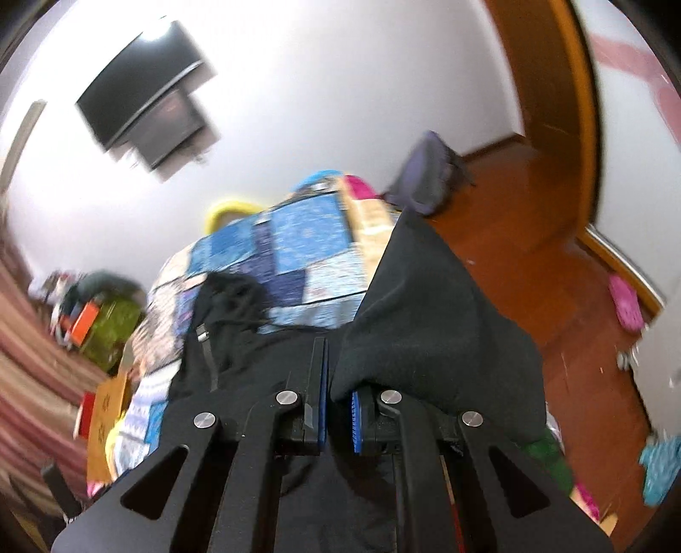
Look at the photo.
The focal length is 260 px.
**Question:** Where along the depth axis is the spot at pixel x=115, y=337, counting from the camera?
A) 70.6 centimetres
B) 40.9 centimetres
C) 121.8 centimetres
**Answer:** C

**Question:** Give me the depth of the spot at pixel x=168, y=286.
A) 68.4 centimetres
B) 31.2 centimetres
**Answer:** A

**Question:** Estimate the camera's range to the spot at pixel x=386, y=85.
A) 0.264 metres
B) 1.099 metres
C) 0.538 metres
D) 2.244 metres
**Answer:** B

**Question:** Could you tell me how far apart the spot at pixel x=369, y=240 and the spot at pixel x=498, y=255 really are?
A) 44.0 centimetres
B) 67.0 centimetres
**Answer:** B

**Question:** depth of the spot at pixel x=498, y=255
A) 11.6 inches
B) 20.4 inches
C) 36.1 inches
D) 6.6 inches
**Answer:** C

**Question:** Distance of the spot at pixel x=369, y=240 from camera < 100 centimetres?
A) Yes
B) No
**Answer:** A

